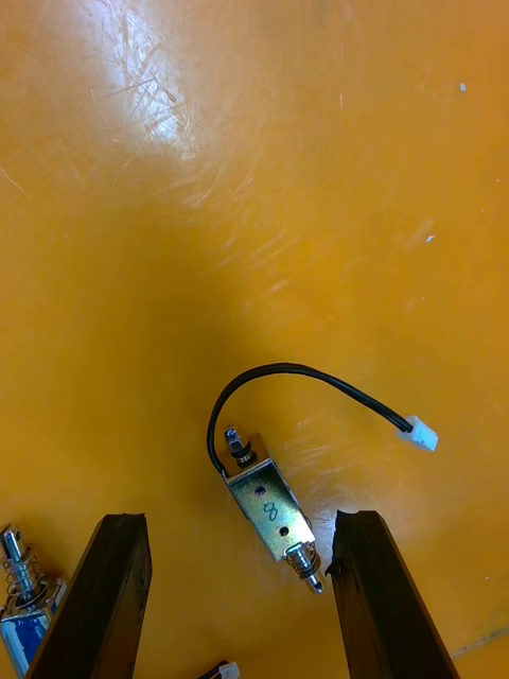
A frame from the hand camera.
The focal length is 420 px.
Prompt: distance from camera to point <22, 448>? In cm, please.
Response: Close to 11.5 centimetres.

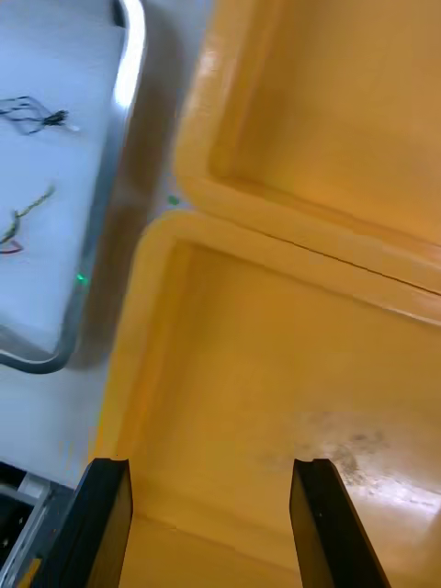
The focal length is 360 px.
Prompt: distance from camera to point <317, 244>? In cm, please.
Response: Close to 17.3 centimetres.

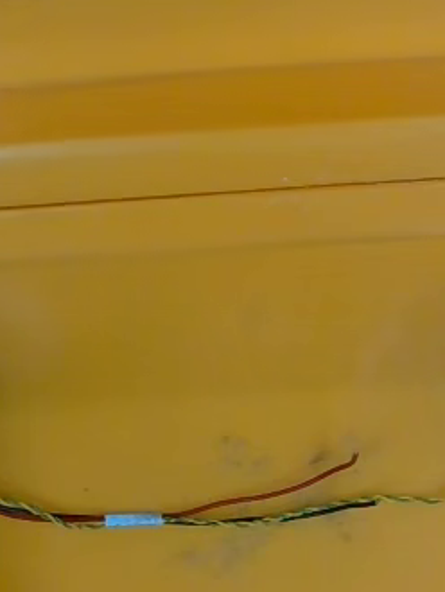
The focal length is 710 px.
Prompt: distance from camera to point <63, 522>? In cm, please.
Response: Close to 29.5 centimetres.

